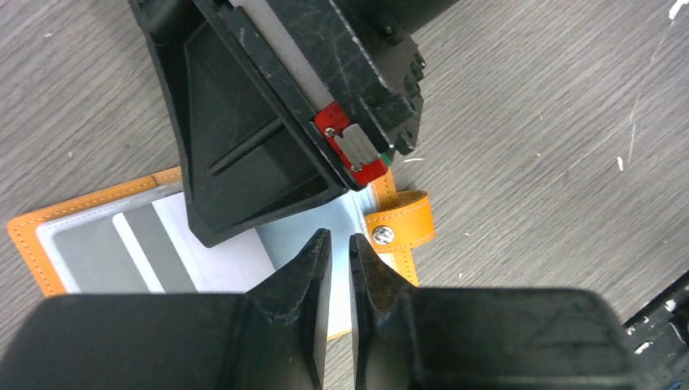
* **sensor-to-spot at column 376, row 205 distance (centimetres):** 16.0
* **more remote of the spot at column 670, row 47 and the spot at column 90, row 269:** spot at column 670, row 47
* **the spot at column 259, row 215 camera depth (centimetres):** 11.7
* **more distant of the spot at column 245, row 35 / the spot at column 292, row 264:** spot at column 292, row 264
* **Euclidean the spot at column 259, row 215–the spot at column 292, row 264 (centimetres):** 2.2
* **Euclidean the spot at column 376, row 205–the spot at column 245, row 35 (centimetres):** 10.1
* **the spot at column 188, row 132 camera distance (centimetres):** 11.2
